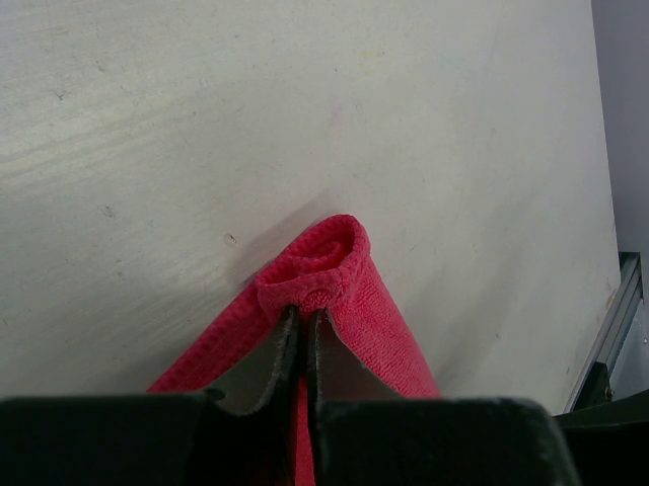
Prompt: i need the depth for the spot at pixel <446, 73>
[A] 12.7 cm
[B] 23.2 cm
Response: [B]

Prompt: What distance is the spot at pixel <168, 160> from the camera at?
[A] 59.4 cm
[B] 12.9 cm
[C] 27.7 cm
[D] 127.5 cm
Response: [B]

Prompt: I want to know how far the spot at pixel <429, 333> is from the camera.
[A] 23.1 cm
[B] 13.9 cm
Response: [A]

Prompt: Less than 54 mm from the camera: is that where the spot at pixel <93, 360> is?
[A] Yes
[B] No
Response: [B]

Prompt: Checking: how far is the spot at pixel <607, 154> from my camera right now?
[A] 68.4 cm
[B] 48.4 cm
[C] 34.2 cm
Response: [B]

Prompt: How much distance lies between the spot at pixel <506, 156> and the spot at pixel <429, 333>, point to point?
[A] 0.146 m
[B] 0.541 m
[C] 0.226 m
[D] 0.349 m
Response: [A]

